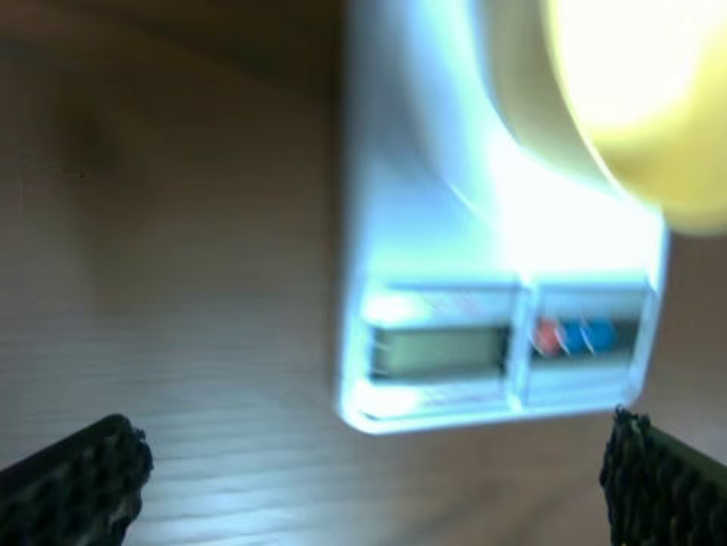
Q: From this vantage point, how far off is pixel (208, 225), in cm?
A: Close to 17.9 cm.
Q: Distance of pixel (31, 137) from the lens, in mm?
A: It's 158 mm away.
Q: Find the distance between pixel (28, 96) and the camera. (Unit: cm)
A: Around 15.7 cm.
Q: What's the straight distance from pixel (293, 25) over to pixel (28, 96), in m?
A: 0.091 m or so.
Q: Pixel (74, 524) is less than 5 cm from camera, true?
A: nope
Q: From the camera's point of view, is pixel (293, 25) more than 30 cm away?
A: nope
